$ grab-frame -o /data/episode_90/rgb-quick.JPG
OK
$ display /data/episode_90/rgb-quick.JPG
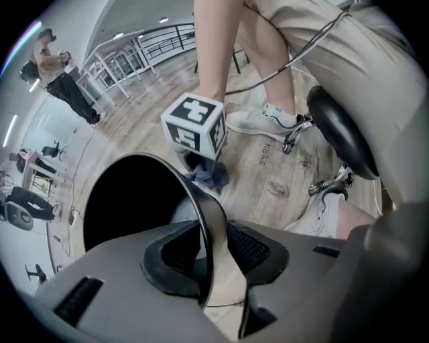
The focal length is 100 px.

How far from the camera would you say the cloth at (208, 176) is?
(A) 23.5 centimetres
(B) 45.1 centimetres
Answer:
A
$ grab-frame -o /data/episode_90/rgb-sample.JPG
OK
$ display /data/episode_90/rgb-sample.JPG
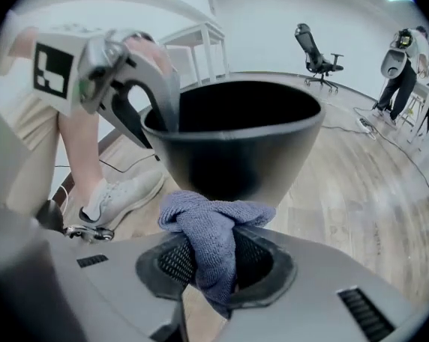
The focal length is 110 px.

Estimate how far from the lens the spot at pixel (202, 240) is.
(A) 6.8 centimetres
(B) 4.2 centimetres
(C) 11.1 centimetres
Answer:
A
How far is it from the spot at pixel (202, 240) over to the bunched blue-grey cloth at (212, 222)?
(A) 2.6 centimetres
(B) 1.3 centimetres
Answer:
B
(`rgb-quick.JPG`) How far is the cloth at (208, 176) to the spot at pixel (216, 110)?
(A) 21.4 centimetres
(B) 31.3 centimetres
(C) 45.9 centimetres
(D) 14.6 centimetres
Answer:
D
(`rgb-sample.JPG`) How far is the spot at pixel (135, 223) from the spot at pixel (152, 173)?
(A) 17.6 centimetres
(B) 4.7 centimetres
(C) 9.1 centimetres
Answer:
A
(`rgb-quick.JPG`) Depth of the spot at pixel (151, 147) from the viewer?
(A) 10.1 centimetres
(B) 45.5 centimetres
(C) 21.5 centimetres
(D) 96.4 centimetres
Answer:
B
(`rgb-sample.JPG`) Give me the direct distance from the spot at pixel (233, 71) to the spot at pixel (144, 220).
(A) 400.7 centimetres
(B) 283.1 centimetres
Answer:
A
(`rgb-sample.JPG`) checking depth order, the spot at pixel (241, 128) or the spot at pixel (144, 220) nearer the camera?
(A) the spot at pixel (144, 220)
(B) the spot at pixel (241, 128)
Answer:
B
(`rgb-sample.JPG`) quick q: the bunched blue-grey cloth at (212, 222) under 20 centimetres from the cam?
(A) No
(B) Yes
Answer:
B
